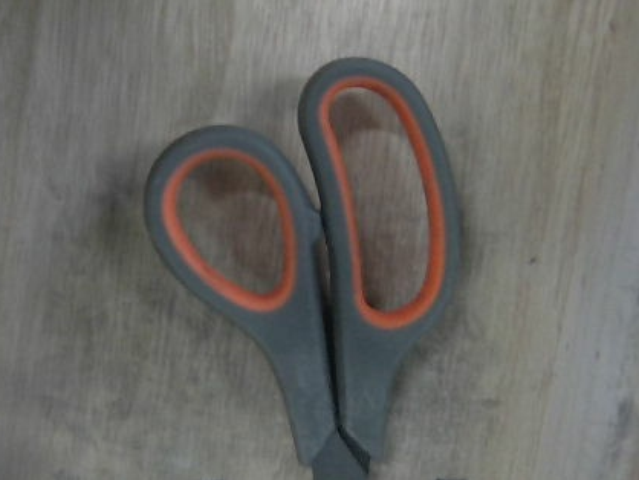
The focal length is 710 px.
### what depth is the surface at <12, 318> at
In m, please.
~0.192 m

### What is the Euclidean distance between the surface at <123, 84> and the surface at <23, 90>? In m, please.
~0.027 m

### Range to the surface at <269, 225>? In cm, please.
~19.5 cm

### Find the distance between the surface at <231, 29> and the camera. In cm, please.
~18.9 cm

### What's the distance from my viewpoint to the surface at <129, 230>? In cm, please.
~19.2 cm

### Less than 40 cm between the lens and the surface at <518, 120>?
Yes

